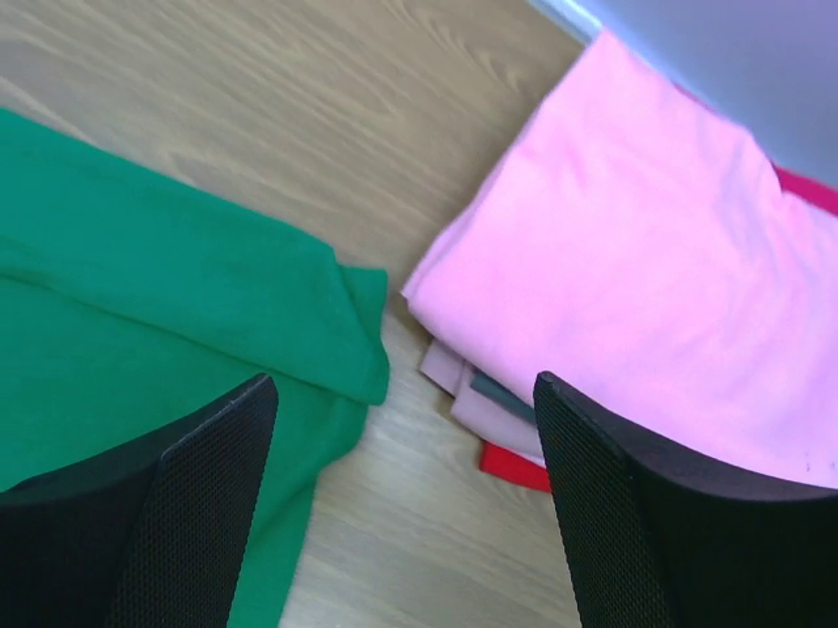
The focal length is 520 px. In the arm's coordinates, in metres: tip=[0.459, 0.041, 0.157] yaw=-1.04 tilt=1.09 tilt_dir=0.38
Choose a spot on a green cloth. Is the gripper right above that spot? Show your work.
Green cloth: at (152, 293)
Spot straight below the gripper: (345, 400)
Offset right in the picture ≈ -0.098 m
Offset up in the picture ≈ 0.053 m
Picture right, in the arm's axes = (cos(yaw), sin(yaw)) = (cos(-1.04), sin(-1.04)) = (0.506, -0.862)
Picture up, in the arm's axes = (-sin(yaw), cos(yaw)) = (0.862, 0.506)
Move = offset right × picture right + offset up × picture up = -0.098 × (0.506, -0.862) + 0.053 × (0.862, 0.506) = (-0.004, 0.111) m
New position = tip + move = (0.459, 0.041) + (-0.004, 0.111) = (0.455, 0.152) m
Length of the move = √((-0.004)² + 0.111²) = 0.111 m
Lined up (within 0.02 m)? 0.111 ≥ 0.02, so no
